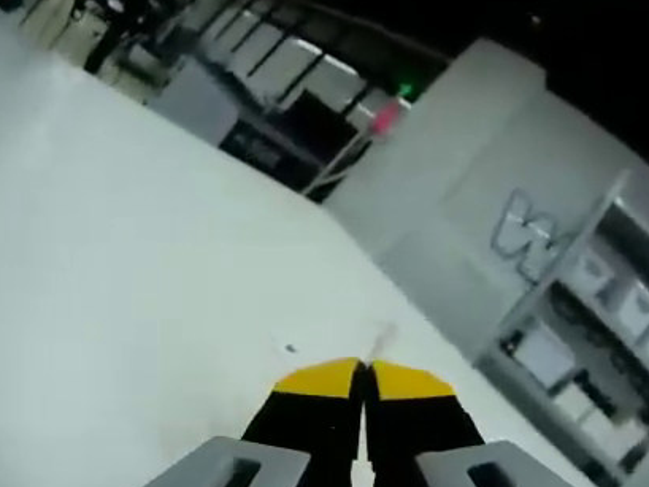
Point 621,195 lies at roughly 6.0 feet from the camera.
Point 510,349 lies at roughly 5.9 feet from the camera.
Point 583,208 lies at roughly 6.6 feet from the camera.
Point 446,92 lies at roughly 8.1 feet from the camera.
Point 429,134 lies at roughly 8.2 feet from the camera.
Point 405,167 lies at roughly 8.4 feet from the camera.
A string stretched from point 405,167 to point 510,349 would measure 5.2 feet.
